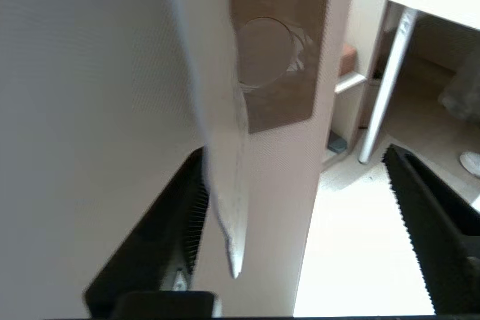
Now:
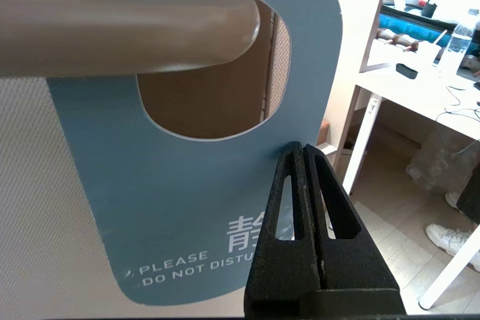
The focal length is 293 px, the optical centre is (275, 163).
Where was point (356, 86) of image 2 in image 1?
[386, 1]
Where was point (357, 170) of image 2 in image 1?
[386, 100]
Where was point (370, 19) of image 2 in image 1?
out of view
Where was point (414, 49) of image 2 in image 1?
out of view
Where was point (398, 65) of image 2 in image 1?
out of view
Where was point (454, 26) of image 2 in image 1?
out of view
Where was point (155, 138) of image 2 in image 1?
out of view
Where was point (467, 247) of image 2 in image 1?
out of view
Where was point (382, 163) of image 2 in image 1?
[412, 94]
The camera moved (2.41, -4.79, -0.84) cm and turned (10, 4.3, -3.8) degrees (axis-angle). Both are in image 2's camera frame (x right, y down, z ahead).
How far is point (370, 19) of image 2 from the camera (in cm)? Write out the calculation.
Match in image 1: out of view, so can't triangulate
Depth by eye ≈ 84.4 cm
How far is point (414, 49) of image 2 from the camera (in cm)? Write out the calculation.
Match in image 1: out of view, so can't triangulate
Depth by eye ≈ 111.7 cm
